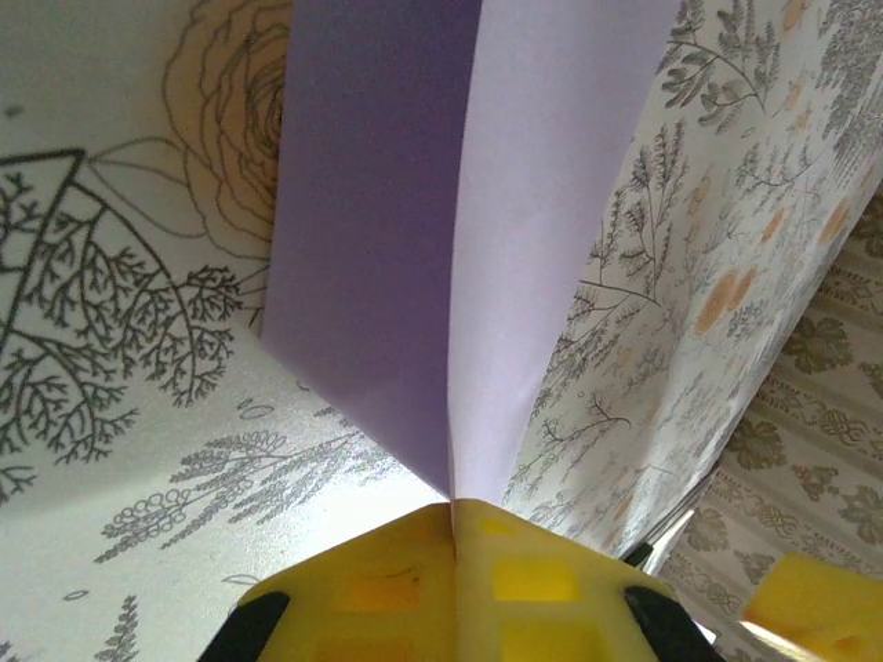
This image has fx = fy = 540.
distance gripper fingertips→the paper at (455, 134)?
0.06 meters
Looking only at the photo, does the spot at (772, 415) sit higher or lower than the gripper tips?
higher
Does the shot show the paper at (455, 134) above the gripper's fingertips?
yes
